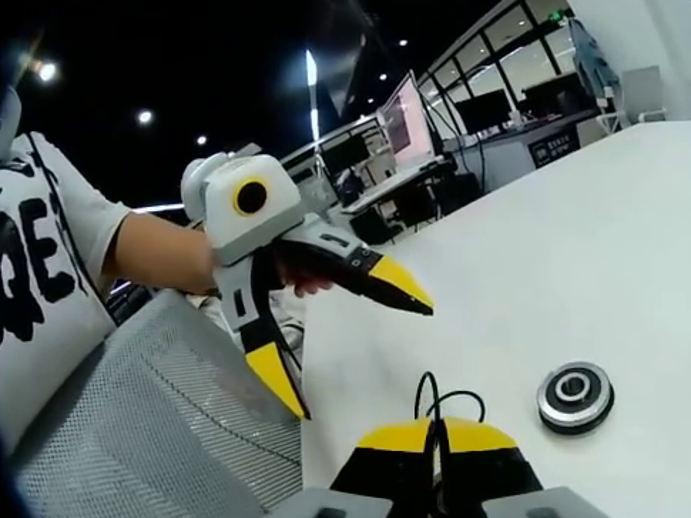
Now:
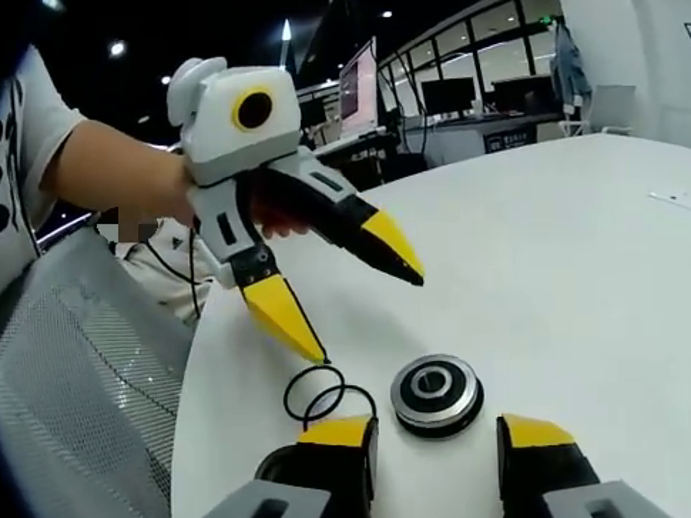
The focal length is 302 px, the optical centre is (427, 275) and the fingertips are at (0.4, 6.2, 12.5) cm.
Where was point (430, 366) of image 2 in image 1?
[571, 372]
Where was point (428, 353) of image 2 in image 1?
[555, 363]
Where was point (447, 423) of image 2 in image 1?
[586, 421]
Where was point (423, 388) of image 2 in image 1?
[566, 392]
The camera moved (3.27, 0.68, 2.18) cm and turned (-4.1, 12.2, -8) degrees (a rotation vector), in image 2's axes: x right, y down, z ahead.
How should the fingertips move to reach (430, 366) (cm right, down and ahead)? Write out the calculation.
Match in image 1: (571, 372)
Lens distortion: too large to triangulate
Depth by eye: about 14.3 cm
Right of the camera = (x - centre x) * depth / focal length = (430 - 427) * 14.3 / 302 = 0.1 cm
Down from the camera = (y - centre y) * depth / focal length = (366 - 275) * 14.3 / 302 = 4.3 cm
Offset = (right, down, depth) - fingertips = (0.1, 4.3, 14.3) - (0.4, 6.2, 12.5) = (-0.3, -1.9, 1.8) cm
If I closed now, would that point be between the fingertips? no
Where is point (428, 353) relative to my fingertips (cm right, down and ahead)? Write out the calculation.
Match in image 1: (555, 363)
Lens distortion: too large to triangulate
Depth by eye: about 17.7 cm
Right of the camera = (x - centre x) * depth / focal length = (428 - 427) * 17.7 / 302 = 0.1 cm
Down from the camera = (y - centre y) * depth / focal length = (353 - 275) * 17.7 / 302 = 4.6 cm
Offset = (right, down, depth) - fingertips = (0.1, 4.6, 17.7) - (0.4, 6.2, 12.5) = (-0.3, -1.6, 5.2) cm
If I closed now, would that point be between the fingertips? no
